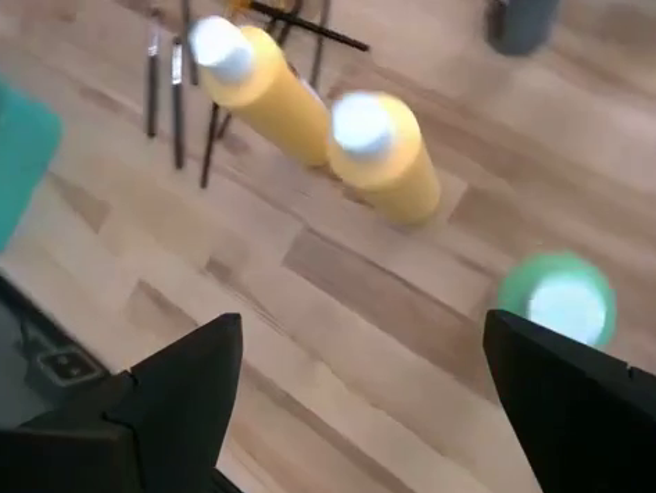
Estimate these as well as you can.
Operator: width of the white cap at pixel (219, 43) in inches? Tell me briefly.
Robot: Somewhere near 1.5in.
